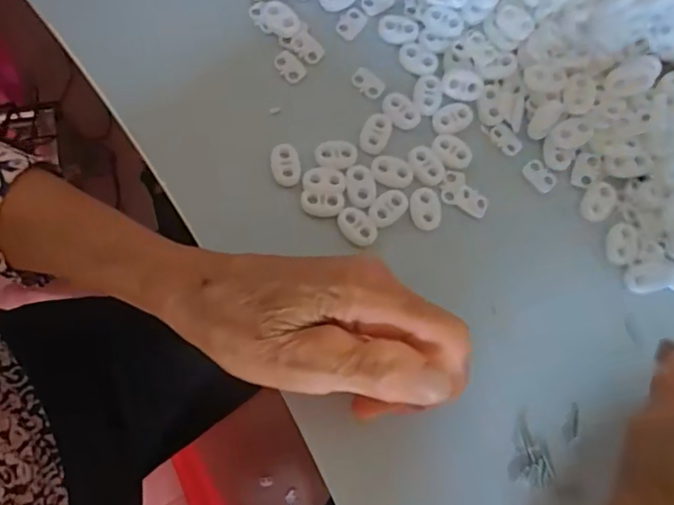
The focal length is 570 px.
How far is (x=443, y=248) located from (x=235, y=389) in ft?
0.992

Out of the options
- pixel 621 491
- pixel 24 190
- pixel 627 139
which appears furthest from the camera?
pixel 627 139

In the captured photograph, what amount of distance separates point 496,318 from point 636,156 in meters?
0.110

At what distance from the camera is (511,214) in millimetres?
303

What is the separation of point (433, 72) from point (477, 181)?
64 millimetres

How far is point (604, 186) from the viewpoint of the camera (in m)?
0.308

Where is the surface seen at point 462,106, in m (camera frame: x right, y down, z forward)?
(0.067, -0.078, 0.308)

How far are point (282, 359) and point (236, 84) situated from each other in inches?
6.08

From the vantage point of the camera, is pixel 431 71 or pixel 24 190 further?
pixel 431 71

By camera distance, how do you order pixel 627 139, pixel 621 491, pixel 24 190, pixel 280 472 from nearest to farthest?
pixel 621 491, pixel 24 190, pixel 627 139, pixel 280 472

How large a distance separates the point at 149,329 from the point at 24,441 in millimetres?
152

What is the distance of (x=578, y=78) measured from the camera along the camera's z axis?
301 millimetres

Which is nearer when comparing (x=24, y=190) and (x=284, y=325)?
(x=284, y=325)

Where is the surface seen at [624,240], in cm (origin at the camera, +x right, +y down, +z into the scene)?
(14.9, -0.6, 30.5)

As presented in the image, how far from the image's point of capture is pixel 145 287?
0.772 ft

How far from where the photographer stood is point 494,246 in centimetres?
30.0

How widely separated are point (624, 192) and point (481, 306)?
0.323ft

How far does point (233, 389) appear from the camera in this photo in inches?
20.68

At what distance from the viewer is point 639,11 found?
0.925 ft

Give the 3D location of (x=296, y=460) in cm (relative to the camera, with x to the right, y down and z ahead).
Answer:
(-7.8, 39.4, 106.7)

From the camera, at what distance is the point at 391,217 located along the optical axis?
0.963ft

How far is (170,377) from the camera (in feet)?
1.603

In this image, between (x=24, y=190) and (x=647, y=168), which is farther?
(x=647, y=168)
